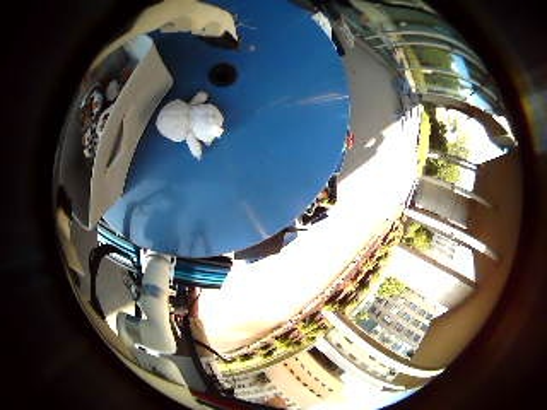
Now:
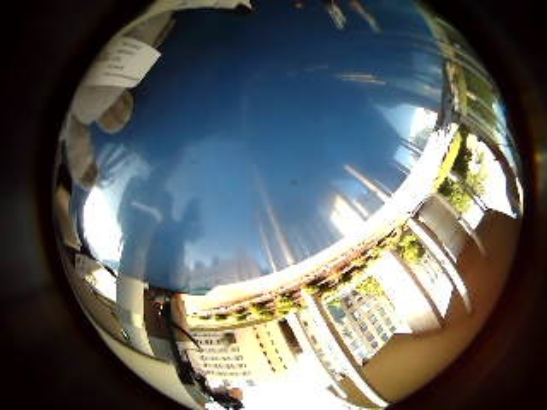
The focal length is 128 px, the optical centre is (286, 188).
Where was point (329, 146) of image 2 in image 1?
[269, 148]
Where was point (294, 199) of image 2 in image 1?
[263, 169]
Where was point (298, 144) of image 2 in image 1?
[258, 149]
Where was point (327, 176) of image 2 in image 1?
[273, 159]
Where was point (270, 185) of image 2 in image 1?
[253, 163]
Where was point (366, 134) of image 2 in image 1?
[283, 140]
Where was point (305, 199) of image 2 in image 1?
[267, 169]
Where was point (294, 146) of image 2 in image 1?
[257, 149]
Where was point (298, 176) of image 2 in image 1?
[261, 160]
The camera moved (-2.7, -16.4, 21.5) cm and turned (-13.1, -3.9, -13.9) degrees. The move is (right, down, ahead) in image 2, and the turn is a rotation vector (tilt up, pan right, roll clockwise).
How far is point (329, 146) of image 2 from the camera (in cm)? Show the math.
Same point in image 1: (269, 148)
Lens distortion: small
Corrected for the turn = (269, 148) rotated by (13.1, 3.9, 13.9) degrees = (291, 111)
Disparity in x = 291 - 329 = -38 px
Pixels from centre = 291 - 286 = 5 px
Depth = (focal length × move right - pixels from centre × move ahead) / disparity = (128 × (-2.7) - 5 × 21.5) / (-38) = (-345.6 - 107.5) / (-38) = -453.1 / (-38) = 11.9 cm
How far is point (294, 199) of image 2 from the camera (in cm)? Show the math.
Same point in image 1: (263, 169)
Lens distortion: small
Corrected for the turn = (263, 169) rotated by (13.1, 3.9, 13.9) degrees = (280, 134)
Disparity in y = 134 - 199 = -65 px
Pixels from centre = 134 - 188 = -54 px
Depth = (focal length × move down - pixels from centre × move ahead) / disparity = (128 × (-16.4) - (-54) × 21.5) / (-65) = (-2099.2 - (-1161)) / (-65) = -938.2 / (-65) = 14.4 cm
